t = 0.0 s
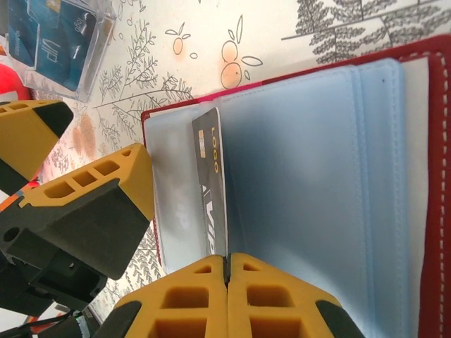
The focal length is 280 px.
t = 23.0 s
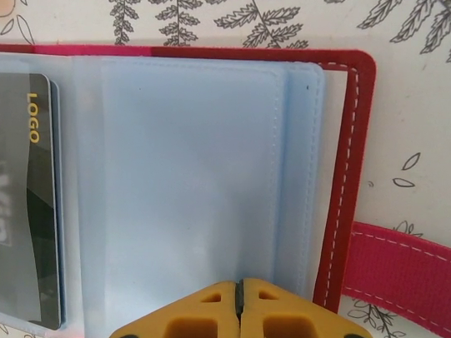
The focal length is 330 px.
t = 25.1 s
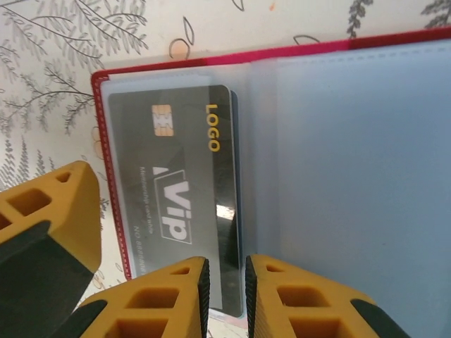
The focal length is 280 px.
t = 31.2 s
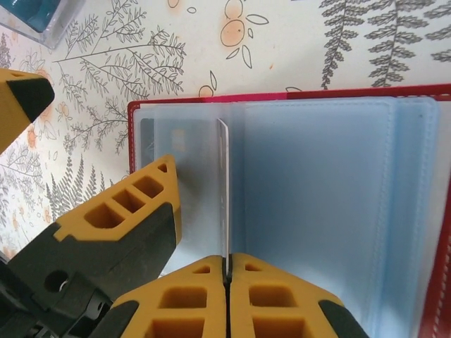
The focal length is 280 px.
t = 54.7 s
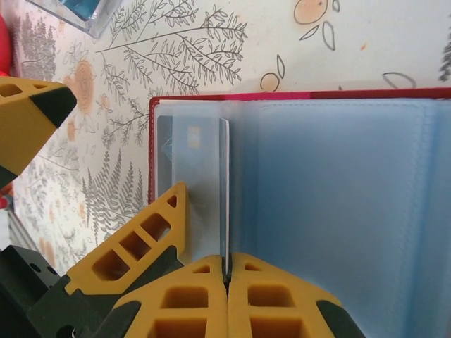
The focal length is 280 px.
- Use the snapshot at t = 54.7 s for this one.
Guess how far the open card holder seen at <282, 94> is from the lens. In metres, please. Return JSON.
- {"value_m": 0.109}
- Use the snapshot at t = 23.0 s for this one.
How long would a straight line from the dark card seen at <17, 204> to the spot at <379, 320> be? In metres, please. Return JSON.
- {"value_m": 0.122}
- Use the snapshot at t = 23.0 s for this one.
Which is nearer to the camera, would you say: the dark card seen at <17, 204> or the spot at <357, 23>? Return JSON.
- {"value": "spot at <357, 23>"}
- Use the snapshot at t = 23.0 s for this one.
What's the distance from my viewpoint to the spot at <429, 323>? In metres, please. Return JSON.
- {"value_m": 0.082}
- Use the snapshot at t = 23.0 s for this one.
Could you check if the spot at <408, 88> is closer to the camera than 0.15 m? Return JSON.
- {"value": true}
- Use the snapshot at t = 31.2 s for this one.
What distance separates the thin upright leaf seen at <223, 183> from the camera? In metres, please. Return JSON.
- {"value_m": 0.122}
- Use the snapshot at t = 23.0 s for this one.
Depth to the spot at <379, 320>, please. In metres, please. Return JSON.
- {"value_m": 0.088}
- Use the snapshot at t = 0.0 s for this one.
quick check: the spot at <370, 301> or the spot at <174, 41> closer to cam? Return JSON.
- {"value": "spot at <370, 301>"}
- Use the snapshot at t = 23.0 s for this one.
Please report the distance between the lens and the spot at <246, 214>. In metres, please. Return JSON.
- {"value_m": 0.090}
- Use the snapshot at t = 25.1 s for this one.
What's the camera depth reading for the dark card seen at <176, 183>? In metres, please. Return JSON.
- {"value_m": 0.101}
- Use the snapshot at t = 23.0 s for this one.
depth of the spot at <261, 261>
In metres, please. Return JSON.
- {"value_m": 0.092}
